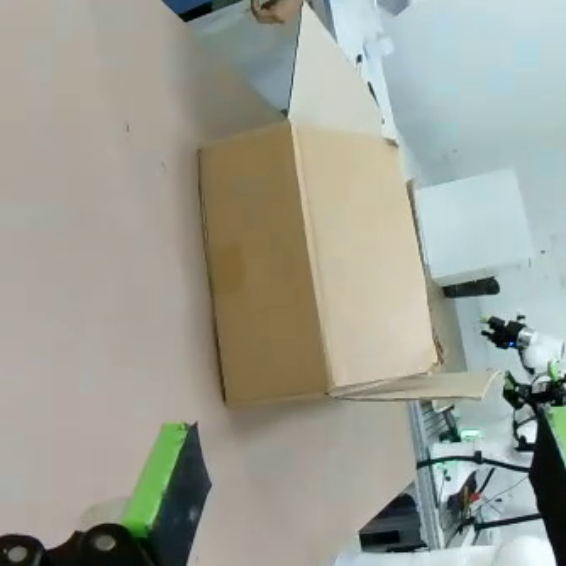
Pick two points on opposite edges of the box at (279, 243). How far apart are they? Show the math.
True size ~ 20.2 cm
Endpoints: (209, 270), (405, 195)
Size in the image = sqrt((405 - 209)**2 + (270 - 195)**2) = 210 px
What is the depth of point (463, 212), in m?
2.493
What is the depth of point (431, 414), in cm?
215.5
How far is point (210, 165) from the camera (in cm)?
57.5
